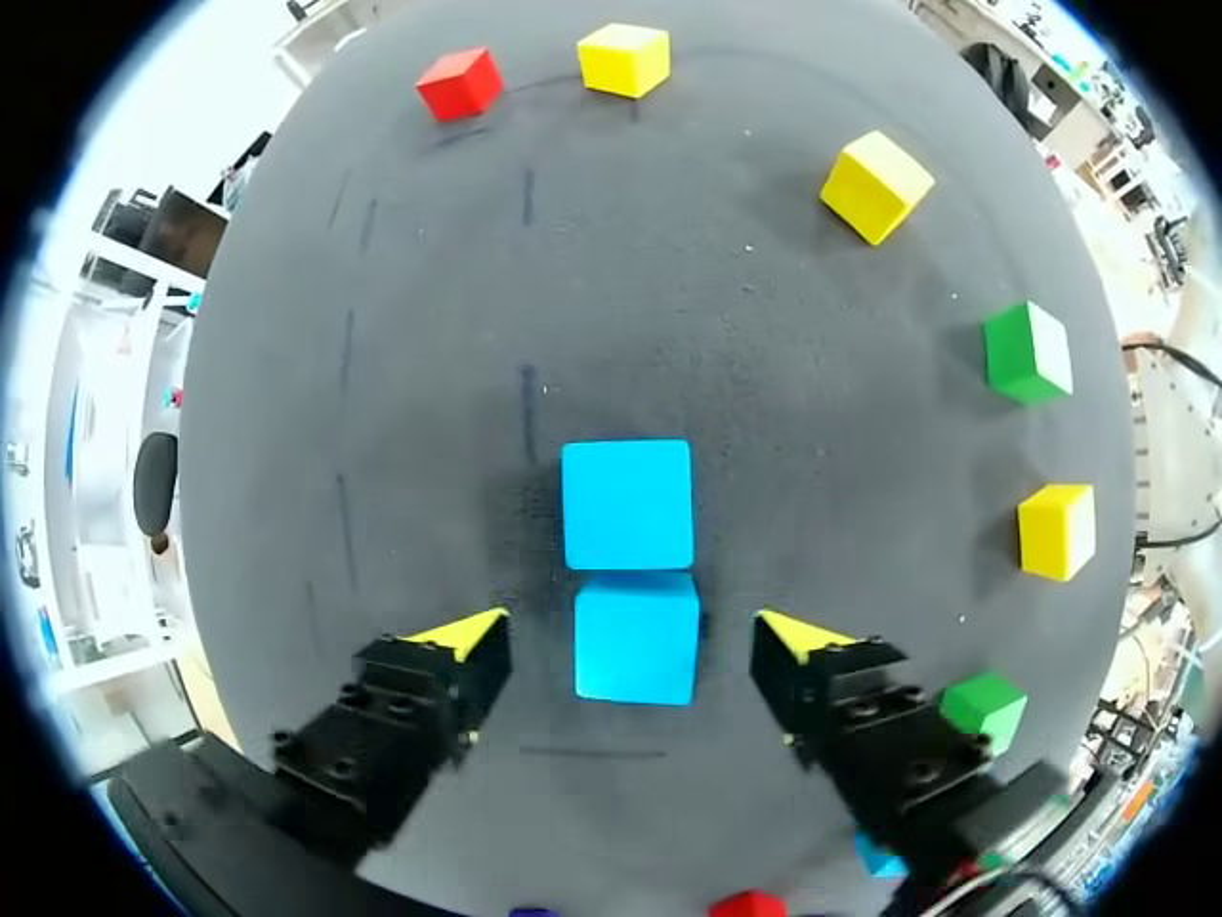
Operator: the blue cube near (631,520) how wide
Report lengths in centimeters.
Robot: about 3.0cm
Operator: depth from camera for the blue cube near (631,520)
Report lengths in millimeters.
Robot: about 91mm
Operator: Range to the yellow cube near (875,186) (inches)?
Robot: about 3.6in
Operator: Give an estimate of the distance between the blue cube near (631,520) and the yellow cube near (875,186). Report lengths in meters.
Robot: about 0.135m
